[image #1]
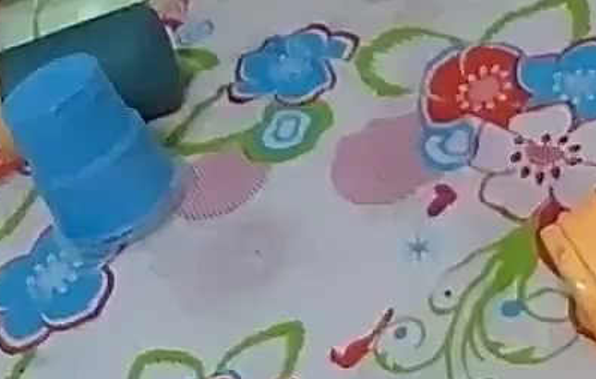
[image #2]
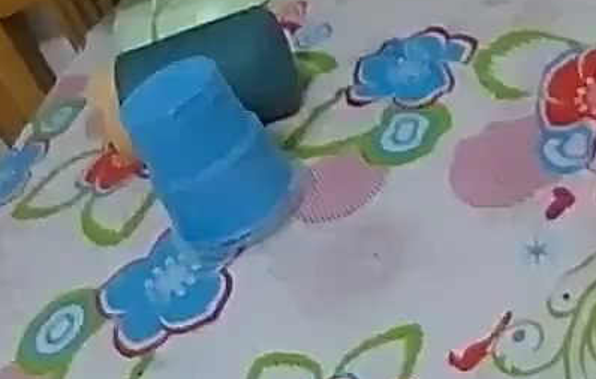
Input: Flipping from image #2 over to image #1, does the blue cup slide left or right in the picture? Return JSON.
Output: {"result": "left"}
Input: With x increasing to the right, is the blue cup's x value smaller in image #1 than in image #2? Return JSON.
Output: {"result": "yes"}
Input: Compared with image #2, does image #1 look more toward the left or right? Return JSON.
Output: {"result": "right"}
